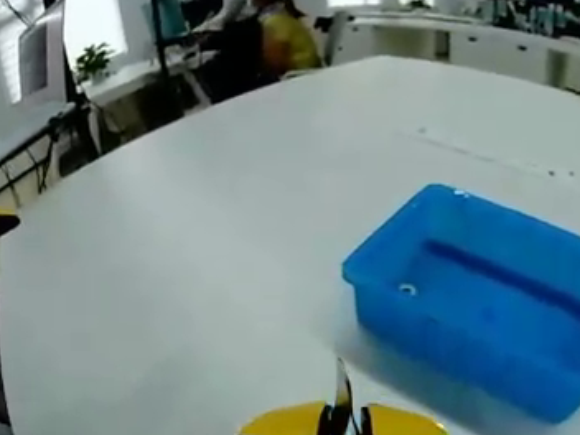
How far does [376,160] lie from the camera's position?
16.43 inches

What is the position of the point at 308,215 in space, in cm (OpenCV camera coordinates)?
(1.9, -0.2, 34.3)

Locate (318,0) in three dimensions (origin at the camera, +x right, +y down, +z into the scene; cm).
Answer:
(27.5, -285.9, 394.5)

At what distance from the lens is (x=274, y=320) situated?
24.3 centimetres

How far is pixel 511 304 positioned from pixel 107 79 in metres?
2.72

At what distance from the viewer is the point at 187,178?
45.8cm

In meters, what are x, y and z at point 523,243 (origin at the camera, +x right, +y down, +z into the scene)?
(0.169, 0.018, 0.213)

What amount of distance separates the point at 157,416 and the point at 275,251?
170 mm

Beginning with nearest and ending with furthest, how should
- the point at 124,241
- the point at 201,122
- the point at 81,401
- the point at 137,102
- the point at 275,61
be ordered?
the point at 81,401
the point at 124,241
the point at 201,122
the point at 275,61
the point at 137,102

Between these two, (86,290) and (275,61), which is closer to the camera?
(86,290)

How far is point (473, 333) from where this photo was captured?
0.15 m

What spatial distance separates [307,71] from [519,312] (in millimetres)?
1838

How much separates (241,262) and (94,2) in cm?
452.2

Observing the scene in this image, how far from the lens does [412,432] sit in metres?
0.07

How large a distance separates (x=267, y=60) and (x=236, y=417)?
1.96 meters

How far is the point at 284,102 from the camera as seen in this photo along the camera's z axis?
2.251 feet

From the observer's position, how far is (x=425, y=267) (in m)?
0.26

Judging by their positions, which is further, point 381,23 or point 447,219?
point 381,23

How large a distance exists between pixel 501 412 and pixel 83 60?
3260 mm

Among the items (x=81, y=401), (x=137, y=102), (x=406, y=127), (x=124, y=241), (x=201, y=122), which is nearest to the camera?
(x=81, y=401)

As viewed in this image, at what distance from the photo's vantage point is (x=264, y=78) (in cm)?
196.2

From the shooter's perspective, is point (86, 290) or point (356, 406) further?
point (86, 290)

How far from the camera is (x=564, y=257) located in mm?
190
